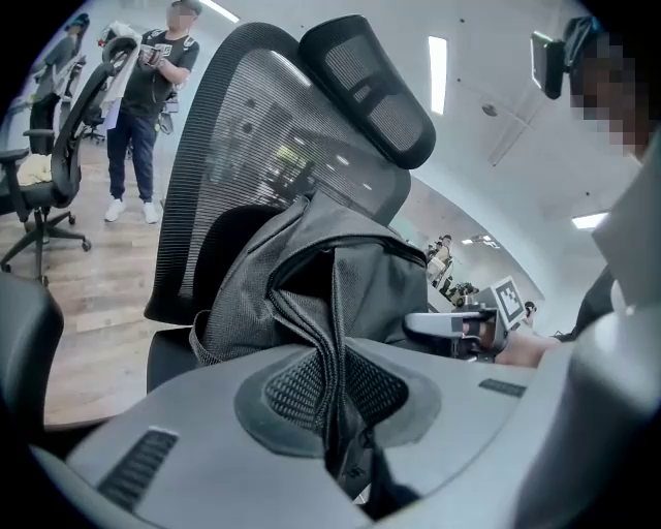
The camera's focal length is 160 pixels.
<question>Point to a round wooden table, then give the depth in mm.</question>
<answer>Can't see any round wooden table.</answer>
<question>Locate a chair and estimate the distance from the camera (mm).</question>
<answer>x=238, y=155, 177mm</answer>
